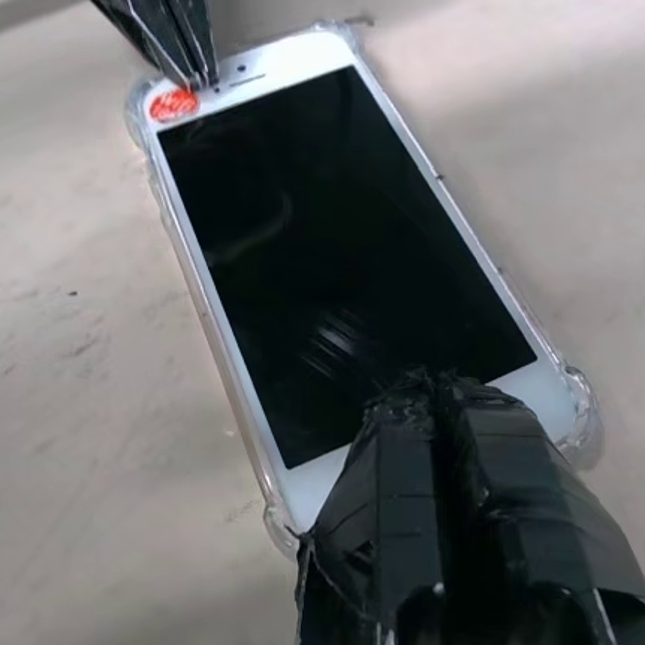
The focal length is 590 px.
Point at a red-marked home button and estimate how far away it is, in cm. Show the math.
Pixel: (174, 104)
Edge pixels: (148, 112), (196, 97)
Apparent size = √((196 − 148)² + (112 − 97)²) = 50 px
True size ≈ 1.1 cm
Distance = focal length × true size ÷ apparent size = 590 × 1.1 ÷ 50 = 13.0 cm
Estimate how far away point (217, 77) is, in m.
0.135
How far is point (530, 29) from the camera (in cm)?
13.8
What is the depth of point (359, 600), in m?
0.056
